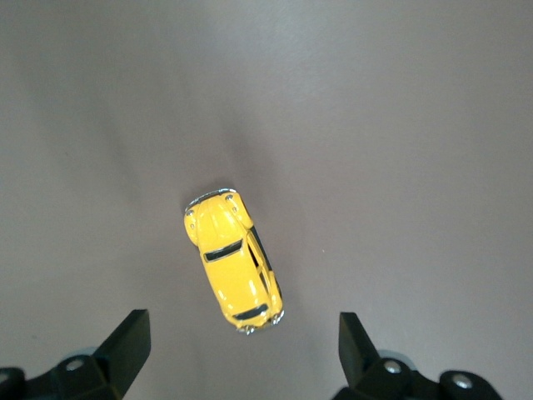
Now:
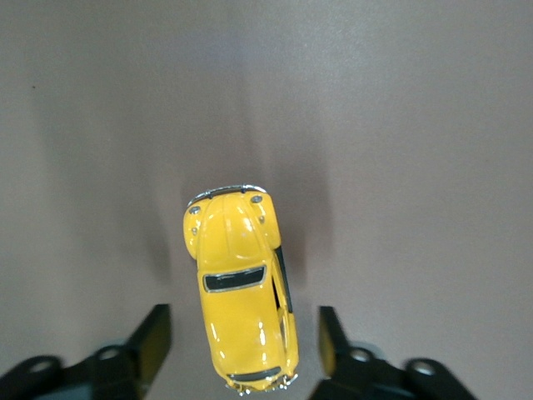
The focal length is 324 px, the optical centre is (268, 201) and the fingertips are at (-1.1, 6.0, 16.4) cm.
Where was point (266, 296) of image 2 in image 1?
[246, 258]
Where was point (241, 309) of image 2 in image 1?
[231, 269]
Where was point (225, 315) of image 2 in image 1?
[221, 275]
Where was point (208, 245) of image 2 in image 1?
[203, 233]
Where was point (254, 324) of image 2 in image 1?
[242, 278]
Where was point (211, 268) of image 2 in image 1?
[207, 248]
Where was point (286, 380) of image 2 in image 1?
[277, 317]
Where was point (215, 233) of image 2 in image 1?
[206, 225]
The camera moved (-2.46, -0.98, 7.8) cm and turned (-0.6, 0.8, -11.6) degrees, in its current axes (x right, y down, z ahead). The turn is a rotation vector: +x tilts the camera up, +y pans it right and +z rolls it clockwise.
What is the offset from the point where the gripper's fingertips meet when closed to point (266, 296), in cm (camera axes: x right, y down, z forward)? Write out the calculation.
Same point in image 1: (246, 258)
Lens distortion: small
Without the rotation = (246, 258) rotated by (0.6, -0.8, 11.6) degrees = (231, 249)
Shift in y = 249 - 296 = -47 px
Pixels from centre = 249 - 201 = 48 px
Depth = (focal length * move down - pixels from centre * move ahead) / shift = (324 * (-0.98) - 48 * 7.8) / (-47) = (-317.52 - 374.4) / (-47) = -691.92 / (-47) = 14.7 cm
Right of the camera = (x - centre x) * depth / focal length = (266 - 268) * 14.7 / 324 = -0.1 cm
Down from the camera = (y - centre y) * depth / focal length = (296 - 201) * 14.7 / 324 = 4.3 cm
From the fingertips = (right, down, depth) - fingertips = (-0.1, 4.3, 14.7) - (-1.1, 6.0, 16.4) = (1.0, -1.7, -1.7) cm
Between the fingers? no
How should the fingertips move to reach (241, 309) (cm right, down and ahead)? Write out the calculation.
Same point in image 1: (231, 269)
Lens distortion: small
Without the rotation = (231, 269) rotated by (0.6, -0.8, 11.6) degrees = (214, 256)
Shift in y = 256 - 309 = -53 px
Pixels from centre = 256 - 201 = 55 px
Depth = (focal length * move down - pixels from centre * move ahead) / shift = (324 * (-0.98) - 55 * 7.8) / (-53) = (-317.52 - 429) / (-53) = -746.52 / (-53) = 14.1 cm
Right of the camera = (x - centre x) * depth / focal length = (241 - 268) * 14.1 / 324 = -1.2 cm
Down from the camera = (y - centre y) * depth / focal length = (309 - 201) * 14.1 / 324 = 4.7 cm
From the fingertips = (right, down, depth) - fingertips = (-1.2, 4.7, 14.1) - (-1.1, 6.0, 16.4) = (-0.1, -1.3, -2.3) cm
Between the fingers? maybe
